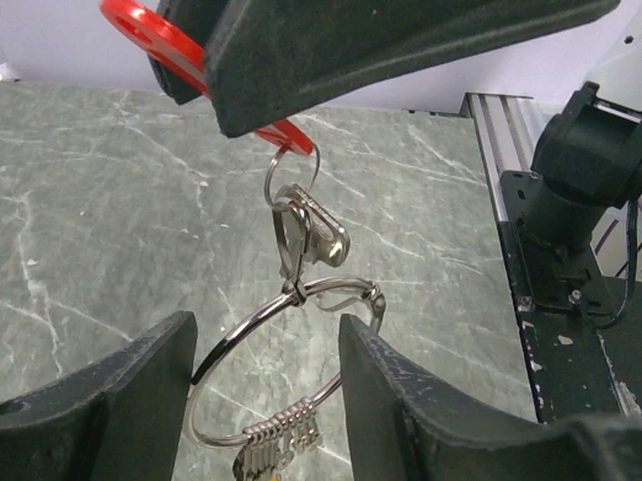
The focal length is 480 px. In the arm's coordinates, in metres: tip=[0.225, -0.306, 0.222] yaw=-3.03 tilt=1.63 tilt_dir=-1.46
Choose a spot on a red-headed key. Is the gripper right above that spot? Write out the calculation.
Red-headed key: pixel (140, 25)
Going straight down, the gripper lands at: (289, 329)
Gap right in the picture ≈ -0.022 m
Gap up in the picture ≈ -0.009 m (measured parallel to the ground, though from here the point appears above the landing spot)
Picture right, in the arm's axes = (cos(yaw), sin(yaw)) = (cos(-3.03), sin(-3.03)) = (-0.994, -0.111)
Picture up, in the arm's axes = (-sin(yaw), cos(yaw)) = (0.111, -0.994)
Move = gap right × picture right + gap up × picture up = -0.022 × (-0.994, -0.111) + (-0.009) × (0.111, -0.994) = (0.021, 0.011) m
Goal = tip + move = (0.225, -0.306) + (0.021, 0.011) = (0.246, -0.295) m
Distance to move = √(0.021² + 0.011²) = 0.024 m
Lined up (within 0.02 m)? 0.024 ≥ 0.02, so no
